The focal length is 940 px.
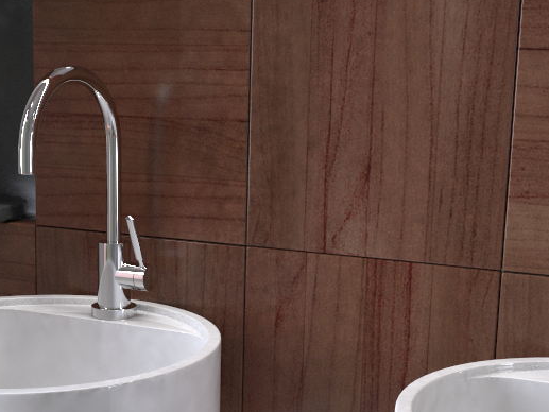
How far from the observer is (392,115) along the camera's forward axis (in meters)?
1.08

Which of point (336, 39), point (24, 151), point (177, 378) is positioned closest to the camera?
point (177, 378)

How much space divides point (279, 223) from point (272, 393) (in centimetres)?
22

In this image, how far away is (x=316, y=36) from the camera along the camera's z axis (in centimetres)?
111

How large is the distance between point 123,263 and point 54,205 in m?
0.16

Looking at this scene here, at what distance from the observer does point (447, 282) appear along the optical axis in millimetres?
1079

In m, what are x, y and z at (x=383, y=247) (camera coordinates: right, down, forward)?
(0.13, 0.05, 1.10)

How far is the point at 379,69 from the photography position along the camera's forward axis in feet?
3.56

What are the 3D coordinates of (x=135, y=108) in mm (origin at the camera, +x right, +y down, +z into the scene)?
(-177, -123, 1214)

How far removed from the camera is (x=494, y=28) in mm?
1030

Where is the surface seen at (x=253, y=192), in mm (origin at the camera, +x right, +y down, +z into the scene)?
(-26, -16, 1163)

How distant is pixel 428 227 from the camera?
1.08 metres

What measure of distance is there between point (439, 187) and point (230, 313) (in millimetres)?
313

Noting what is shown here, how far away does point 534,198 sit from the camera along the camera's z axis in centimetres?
103

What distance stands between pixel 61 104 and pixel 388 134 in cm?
45

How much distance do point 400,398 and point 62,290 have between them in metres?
0.59

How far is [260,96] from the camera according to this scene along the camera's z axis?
1.15 meters

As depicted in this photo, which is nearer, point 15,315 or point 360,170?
point 360,170

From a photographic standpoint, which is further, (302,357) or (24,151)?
(302,357)

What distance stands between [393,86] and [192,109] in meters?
0.26

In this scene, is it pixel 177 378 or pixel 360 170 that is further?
pixel 360 170

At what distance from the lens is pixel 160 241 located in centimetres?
122

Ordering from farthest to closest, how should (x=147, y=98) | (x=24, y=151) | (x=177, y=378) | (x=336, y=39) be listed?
(x=147, y=98)
(x=336, y=39)
(x=24, y=151)
(x=177, y=378)
